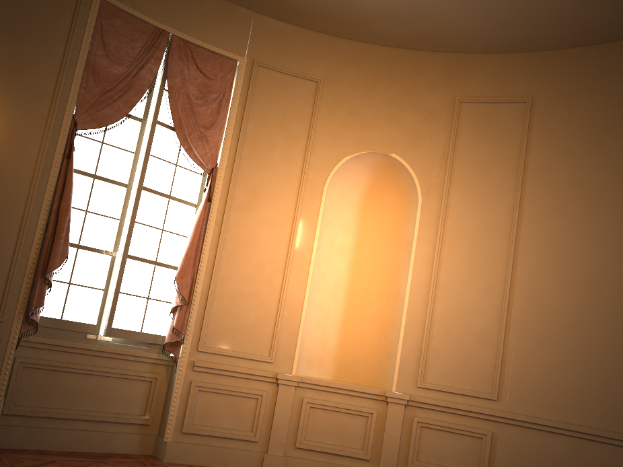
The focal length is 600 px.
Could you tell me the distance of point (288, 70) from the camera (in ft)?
19.5

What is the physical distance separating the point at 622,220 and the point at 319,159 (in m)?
2.76

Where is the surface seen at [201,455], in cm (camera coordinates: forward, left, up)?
(515, 96, -194)

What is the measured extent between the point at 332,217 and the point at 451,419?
7.39 feet

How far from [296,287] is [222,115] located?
1.75m

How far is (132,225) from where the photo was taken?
17.3 feet

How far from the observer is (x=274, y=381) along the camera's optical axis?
5.40m

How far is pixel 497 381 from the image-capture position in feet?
16.6

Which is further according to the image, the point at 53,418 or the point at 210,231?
the point at 210,231

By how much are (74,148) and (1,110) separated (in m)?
0.58

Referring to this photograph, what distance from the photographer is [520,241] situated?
17.4ft

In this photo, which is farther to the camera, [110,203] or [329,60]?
[329,60]

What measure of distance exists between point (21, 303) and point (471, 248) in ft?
12.5

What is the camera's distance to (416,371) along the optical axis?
5359mm

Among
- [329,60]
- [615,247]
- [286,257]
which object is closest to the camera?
[615,247]

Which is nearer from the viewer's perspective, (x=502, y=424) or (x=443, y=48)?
(x=502, y=424)

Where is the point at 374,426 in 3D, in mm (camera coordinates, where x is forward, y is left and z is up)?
(5295, -567, -1739)

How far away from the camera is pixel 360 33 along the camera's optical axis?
598 centimetres

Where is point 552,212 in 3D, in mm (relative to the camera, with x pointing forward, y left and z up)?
(5245, -2141, 188)

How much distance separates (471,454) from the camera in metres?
5.03

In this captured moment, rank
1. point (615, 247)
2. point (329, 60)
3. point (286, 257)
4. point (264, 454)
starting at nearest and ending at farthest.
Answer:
point (615, 247) < point (264, 454) < point (286, 257) < point (329, 60)

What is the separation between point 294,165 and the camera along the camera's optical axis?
5809 millimetres

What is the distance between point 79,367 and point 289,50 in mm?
3529
